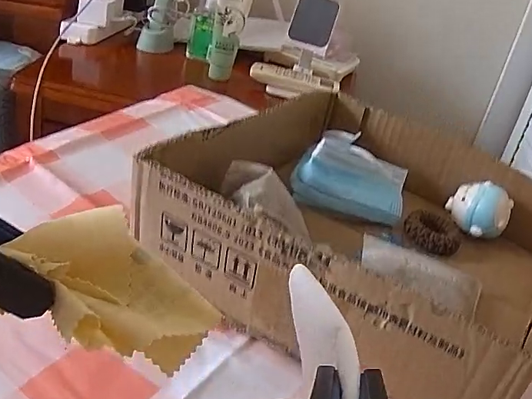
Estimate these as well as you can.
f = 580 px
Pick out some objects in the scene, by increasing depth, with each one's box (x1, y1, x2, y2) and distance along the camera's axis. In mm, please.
clear plastic bag: [221, 160, 311, 243], 355 mm
clear plastic bag: [361, 234, 482, 318], 367 mm
blue tissue pack: [291, 131, 407, 226], 424 mm
brown hair tie: [404, 210, 461, 257], 432 mm
blue white toy: [446, 181, 514, 238], 449 mm
white power strip: [62, 13, 137, 45], 796 mm
white power strip: [250, 62, 340, 98], 813 mm

